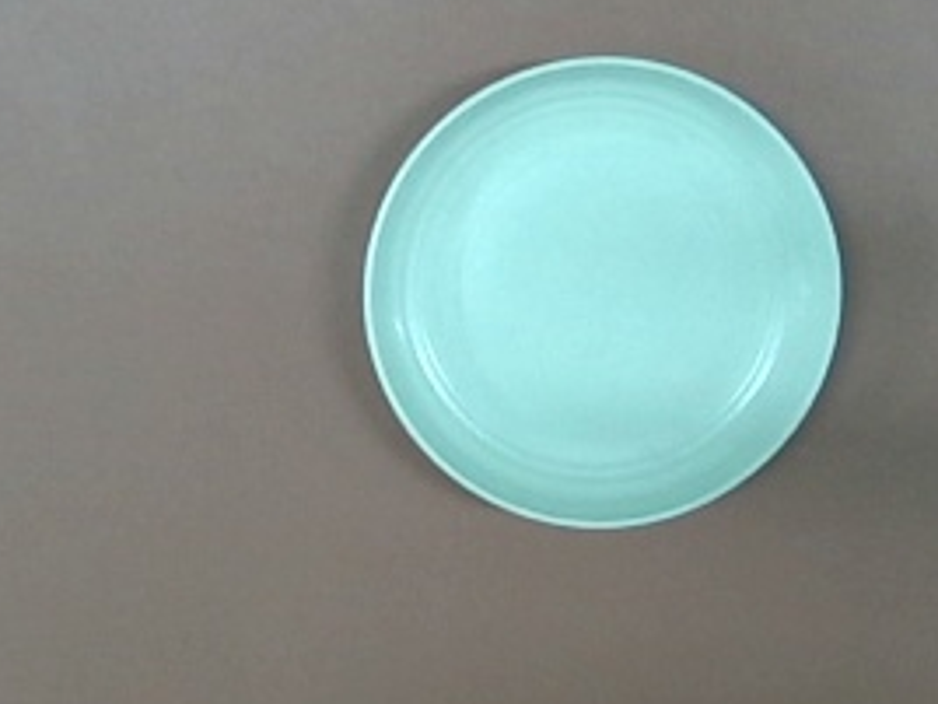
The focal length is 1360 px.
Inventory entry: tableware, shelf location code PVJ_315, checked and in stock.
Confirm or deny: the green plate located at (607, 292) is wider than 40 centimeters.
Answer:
no
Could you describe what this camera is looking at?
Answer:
A single round, mint-green plate with a pale rim sits on a plain grey-brown surface, right of centre. It is empty and slightly glossy, with soft highlights along its inner edge. Nothing else is in view.
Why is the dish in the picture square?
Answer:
It isn't square; it's round.
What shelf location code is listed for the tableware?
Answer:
The listed shelf location code is PVJ_315.
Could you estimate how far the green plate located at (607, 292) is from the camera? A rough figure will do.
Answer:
about 59 centimeters
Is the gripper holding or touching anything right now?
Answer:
Nothing that can be seen; no gripper is in view.
